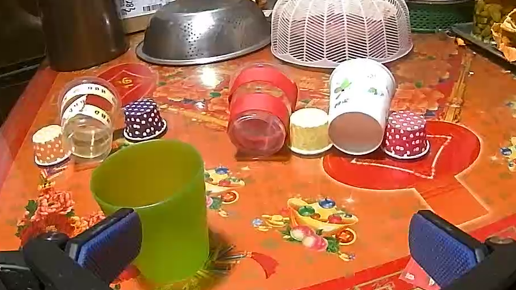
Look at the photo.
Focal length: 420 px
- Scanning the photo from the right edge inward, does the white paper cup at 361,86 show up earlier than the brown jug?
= yes
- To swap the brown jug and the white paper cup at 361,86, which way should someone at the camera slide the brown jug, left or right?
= right
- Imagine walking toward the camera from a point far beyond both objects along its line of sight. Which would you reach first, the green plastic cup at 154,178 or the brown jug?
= the brown jug
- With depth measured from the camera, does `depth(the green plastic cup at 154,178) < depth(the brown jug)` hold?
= yes
